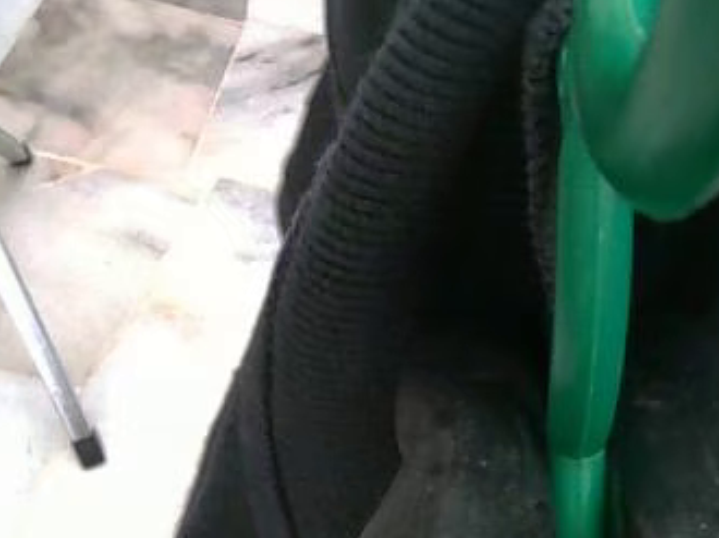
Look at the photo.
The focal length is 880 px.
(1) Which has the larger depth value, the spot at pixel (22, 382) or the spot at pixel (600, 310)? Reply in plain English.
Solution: The spot at pixel (22, 382) is the farther one.
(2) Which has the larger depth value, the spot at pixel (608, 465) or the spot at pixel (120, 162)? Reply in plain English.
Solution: The spot at pixel (120, 162) is the farther one.
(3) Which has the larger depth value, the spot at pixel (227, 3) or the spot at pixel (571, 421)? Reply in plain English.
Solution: The spot at pixel (227, 3) is the farther one.
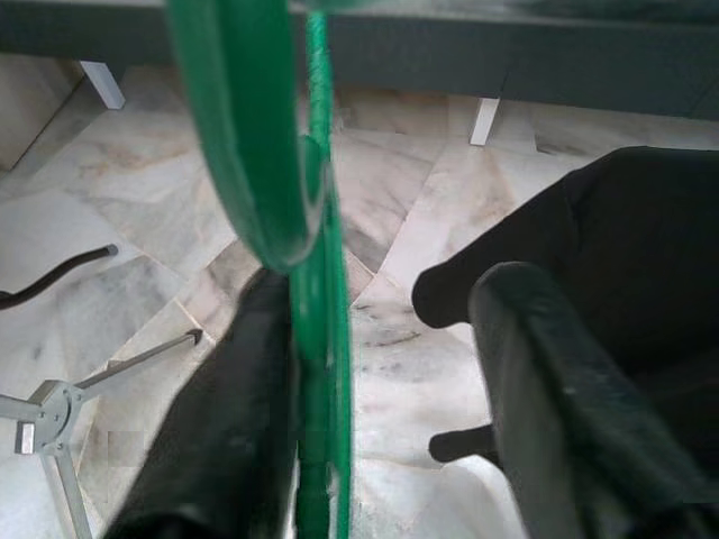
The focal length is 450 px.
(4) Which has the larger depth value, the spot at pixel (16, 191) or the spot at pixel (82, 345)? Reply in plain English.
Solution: The spot at pixel (16, 191) is the farther one.
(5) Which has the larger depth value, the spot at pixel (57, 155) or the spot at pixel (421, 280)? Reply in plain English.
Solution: The spot at pixel (57, 155) is the farther one.
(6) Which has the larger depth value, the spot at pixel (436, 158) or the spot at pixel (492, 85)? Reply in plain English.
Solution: The spot at pixel (436, 158) is the farther one.
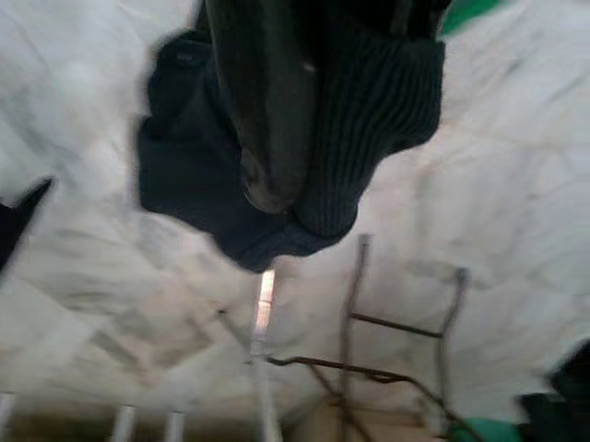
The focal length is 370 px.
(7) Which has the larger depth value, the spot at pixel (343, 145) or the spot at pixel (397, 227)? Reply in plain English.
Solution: The spot at pixel (397, 227) is the farther one.
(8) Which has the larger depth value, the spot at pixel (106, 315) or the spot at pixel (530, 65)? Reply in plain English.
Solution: The spot at pixel (106, 315) is the farther one.
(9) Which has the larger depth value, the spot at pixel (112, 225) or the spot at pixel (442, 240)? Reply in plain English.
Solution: The spot at pixel (442, 240) is the farther one.
